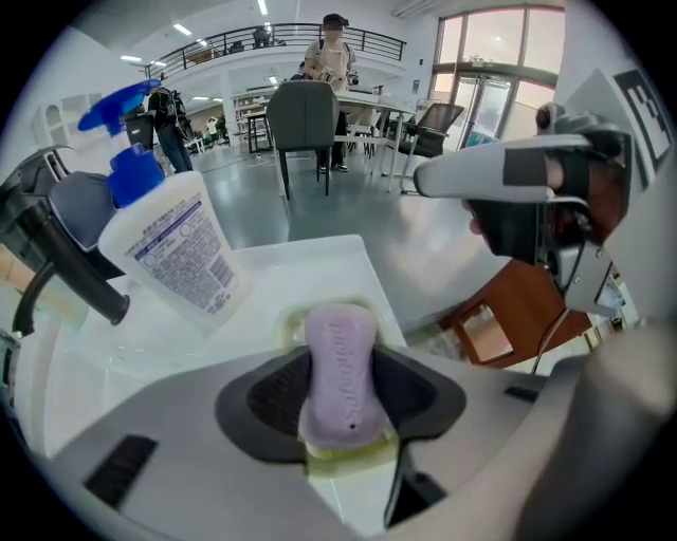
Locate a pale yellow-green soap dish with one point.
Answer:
(345, 465)

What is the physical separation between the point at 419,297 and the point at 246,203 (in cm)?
135.4

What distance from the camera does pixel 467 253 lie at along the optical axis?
899mm

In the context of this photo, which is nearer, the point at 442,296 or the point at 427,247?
the point at 442,296

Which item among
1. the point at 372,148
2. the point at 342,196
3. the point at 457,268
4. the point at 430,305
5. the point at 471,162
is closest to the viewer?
the point at 471,162

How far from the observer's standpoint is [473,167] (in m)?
0.064

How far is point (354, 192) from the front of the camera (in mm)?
1297

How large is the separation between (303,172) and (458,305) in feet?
5.971

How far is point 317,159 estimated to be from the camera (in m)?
1.248

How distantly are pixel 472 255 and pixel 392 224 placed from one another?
1.947 ft

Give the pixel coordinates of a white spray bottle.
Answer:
(175, 247)

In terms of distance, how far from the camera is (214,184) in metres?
1.433

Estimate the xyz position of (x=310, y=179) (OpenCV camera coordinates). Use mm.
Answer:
(-280, -905, 1448)

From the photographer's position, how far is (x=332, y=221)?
3.264ft

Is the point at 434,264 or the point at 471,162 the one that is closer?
the point at 471,162

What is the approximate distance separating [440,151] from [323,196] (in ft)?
3.853

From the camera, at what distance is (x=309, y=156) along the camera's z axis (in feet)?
6.579

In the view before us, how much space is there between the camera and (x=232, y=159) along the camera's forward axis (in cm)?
216.2

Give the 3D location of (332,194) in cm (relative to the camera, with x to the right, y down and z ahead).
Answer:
(-4.9, -61.9, 124.2)
